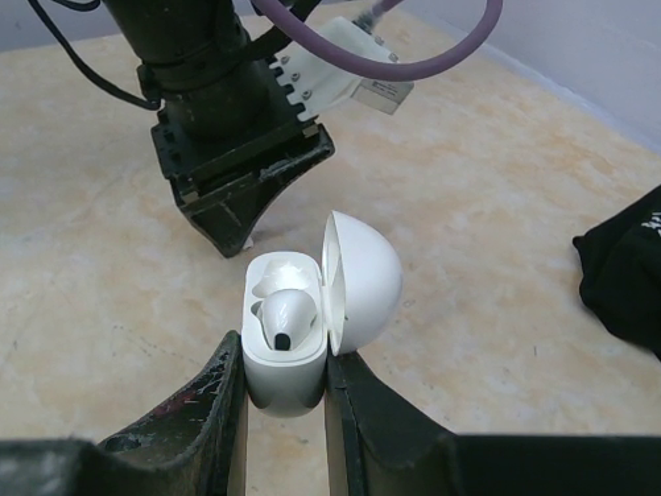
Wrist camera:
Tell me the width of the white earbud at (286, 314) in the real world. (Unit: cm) 1.3
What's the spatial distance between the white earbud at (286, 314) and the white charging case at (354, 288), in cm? 1.7
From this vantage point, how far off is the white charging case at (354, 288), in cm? 11.4
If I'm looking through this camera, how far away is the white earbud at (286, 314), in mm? 119
